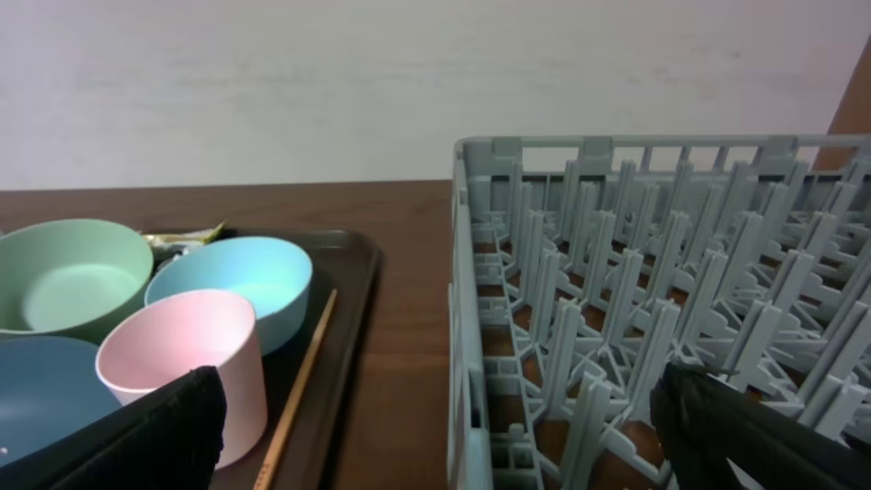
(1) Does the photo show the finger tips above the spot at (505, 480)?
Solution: yes
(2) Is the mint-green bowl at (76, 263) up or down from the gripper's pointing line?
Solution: down
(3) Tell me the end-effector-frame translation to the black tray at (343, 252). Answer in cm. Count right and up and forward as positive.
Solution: [-9.3, -12.8, 34.0]
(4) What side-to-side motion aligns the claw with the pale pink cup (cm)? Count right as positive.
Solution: -14.9
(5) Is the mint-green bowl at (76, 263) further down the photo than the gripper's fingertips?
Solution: no
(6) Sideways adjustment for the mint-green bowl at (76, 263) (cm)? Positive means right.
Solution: -31.2
